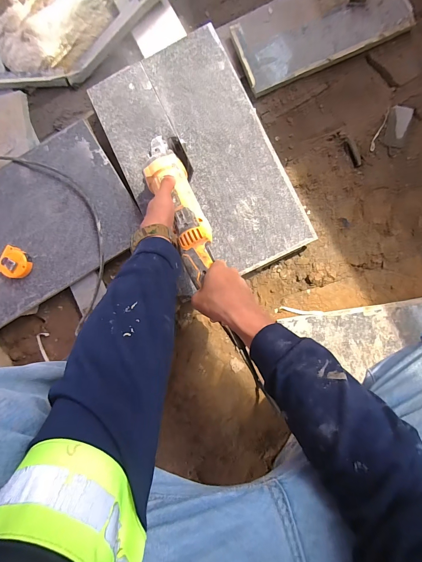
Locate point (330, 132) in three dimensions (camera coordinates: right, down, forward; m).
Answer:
(0.251, -0.312, 0.589)

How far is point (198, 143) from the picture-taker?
571 mm

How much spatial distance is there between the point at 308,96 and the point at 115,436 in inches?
27.43

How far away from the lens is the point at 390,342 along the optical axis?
0.547 meters

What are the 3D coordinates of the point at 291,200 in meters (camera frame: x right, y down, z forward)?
(0.157, -0.157, 0.551)

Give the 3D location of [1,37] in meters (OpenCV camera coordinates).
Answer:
(-0.494, -0.576, 0.665)

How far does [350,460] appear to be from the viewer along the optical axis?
9.46 inches

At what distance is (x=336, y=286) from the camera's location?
574 mm

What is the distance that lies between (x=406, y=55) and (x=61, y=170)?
2.452 ft

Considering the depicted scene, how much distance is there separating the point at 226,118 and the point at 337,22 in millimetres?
299

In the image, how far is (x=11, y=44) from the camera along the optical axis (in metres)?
0.656

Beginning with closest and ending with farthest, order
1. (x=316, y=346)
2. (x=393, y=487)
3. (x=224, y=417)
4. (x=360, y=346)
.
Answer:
1. (x=393, y=487)
2. (x=316, y=346)
3. (x=360, y=346)
4. (x=224, y=417)

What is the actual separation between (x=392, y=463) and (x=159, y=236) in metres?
0.356

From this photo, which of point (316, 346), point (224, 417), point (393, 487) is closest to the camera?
point (393, 487)

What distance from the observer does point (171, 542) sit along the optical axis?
229 millimetres

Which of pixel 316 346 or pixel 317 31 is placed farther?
pixel 317 31

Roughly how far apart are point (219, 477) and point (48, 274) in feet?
1.858

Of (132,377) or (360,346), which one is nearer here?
(132,377)

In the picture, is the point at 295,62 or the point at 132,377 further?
the point at 295,62

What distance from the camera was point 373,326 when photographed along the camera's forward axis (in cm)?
55.2

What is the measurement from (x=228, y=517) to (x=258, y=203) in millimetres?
481

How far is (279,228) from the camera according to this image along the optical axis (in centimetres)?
55.2

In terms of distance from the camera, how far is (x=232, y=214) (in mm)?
561
